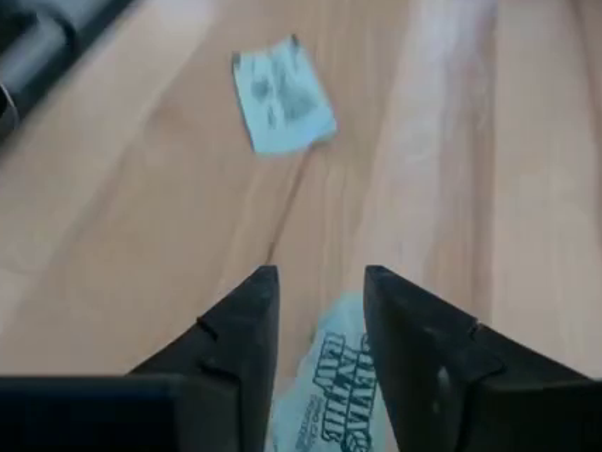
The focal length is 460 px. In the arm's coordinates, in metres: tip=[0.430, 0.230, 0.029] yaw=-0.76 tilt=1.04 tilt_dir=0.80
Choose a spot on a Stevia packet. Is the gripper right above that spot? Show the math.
Stevia packet: at (325, 386)
Going straight down, the gripper lands at: (310, 334)
Offset right in the picture ≈ 0.003 m
Offset up in the picture ≈ -0.015 m
Picture right, in the arm's axes = (cos(yaw), sin(yaw)) = (cos(-0.76), sin(-0.76)) = (0.725, -0.689)
Picture up, in the arm's axes = (-sin(yaw), cos(yaw)) = (0.689, 0.725)
Move = offset right · picture right + offset up · picture up = 0.003 · (0.725, -0.689) + (-0.015) · (0.689, 0.725) = (-0.008, -0.013) m
Target = tip + move = (0.430, 0.230) + (-0.008, -0.013) = (0.422, 0.217) m
Distance to move = √((-0.008)² + (-0.013)²) = 0.015 m
Lined up (within 0.02 m)? 0.015 < 0.02, so yes
